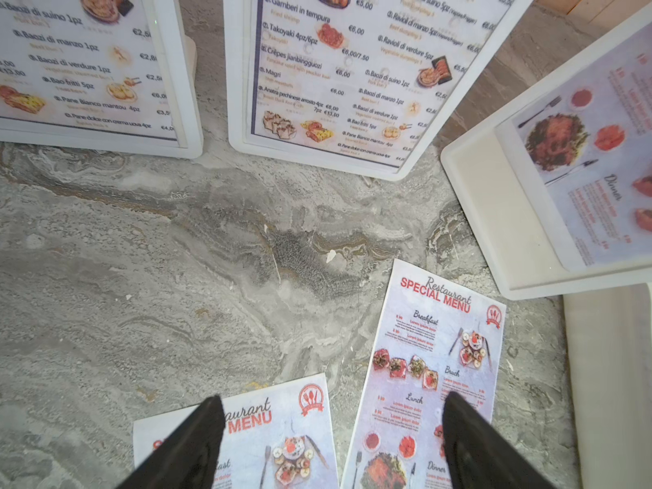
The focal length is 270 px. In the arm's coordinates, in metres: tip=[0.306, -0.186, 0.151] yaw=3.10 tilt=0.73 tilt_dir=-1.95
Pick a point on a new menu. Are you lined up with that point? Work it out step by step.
New menu: pixel (625, 148)
Going straight down, the gripper lands at: (284, 351)
Error right in the picture ~ 0.213 m
Error up in the picture ~ 0.133 m
Picture right, in the arm's axes = (cos(yaw), sin(yaw)) = (cos(3.10), sin(3.10)) = (-0.999, 0.042)
Picture up, in the arm's axes = (-sin(yaw), cos(yaw)) = (-0.042, -0.999)
Move = error right * picture right + error up * picture up = 0.213 * (-0.999, 0.042) + 0.133 * (-0.042, -0.999) = (-0.218, -0.124) m
Target = tip + move = (0.306, -0.186) + (-0.218, -0.124) = (0.088, -0.310) m
Length of the move = sqrt((-0.218)**2 + (-0.124)**2) = 0.251 m
Lined up (within 0.02 m)? 0.251 >= 0.02, so no
